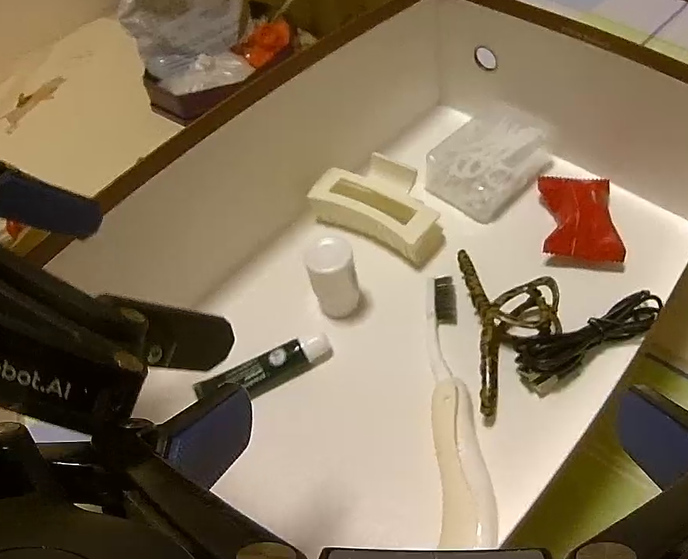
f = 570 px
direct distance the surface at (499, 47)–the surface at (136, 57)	1070 mm
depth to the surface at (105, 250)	291 mm
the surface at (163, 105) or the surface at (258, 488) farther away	the surface at (163, 105)
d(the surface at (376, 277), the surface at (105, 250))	165 mm
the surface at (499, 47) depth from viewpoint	371 mm
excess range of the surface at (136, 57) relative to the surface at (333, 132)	817 mm
